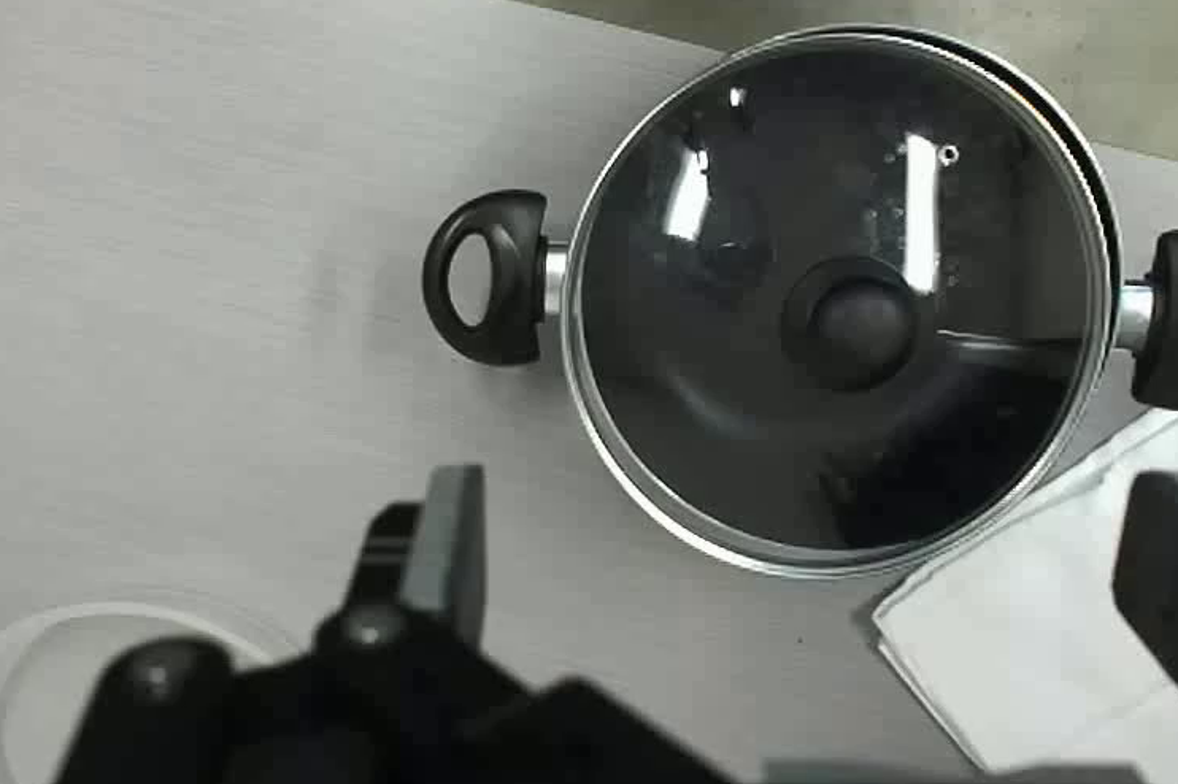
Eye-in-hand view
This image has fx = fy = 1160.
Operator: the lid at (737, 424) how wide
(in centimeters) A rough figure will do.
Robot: around 25 centimeters
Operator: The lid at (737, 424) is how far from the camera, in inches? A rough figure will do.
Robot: around 24 inches
